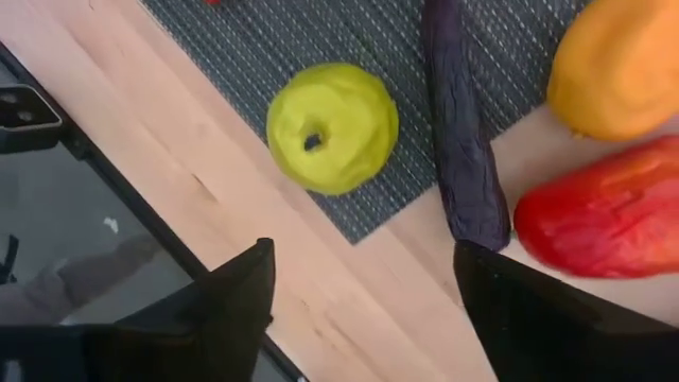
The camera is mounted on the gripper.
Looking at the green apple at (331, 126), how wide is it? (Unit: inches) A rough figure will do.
3 inches.
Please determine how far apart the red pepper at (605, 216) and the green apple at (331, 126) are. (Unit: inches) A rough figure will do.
5 inches.
